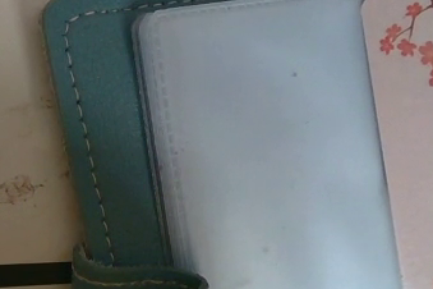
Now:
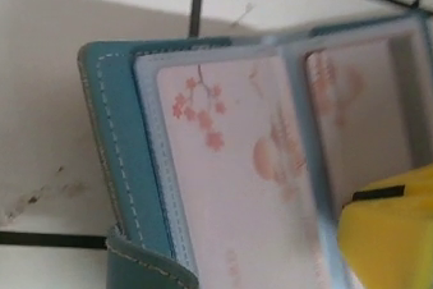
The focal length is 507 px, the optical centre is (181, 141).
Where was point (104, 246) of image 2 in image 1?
[67, 277]
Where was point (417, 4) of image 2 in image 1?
out of view
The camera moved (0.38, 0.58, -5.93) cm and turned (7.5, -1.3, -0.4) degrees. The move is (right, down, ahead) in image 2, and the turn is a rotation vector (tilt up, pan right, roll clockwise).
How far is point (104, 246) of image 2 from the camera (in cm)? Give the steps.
Match in image 1: (67, 277)
Lens distortion: small
Without the rotation = (67, 277) rotated by (-7.5, 1.3, 0.4) degrees = (73, 349)
Parallax in y = 349 - 246 = 103 px
Pixels from centre = 349 - 141 = 208 px
Depth = (focal length * move down - pixels from centre * move ahead) / parallax = (507 * 0.58 - 208 * (-5.93)) / 103 = (294.06 - (-1233.44)) / 103 = 1527.5 / 103 = 14.8 cm
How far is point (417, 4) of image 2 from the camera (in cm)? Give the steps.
Match in image 1: out of view, so can't triangulate
Depth by eye: about 20.7 cm
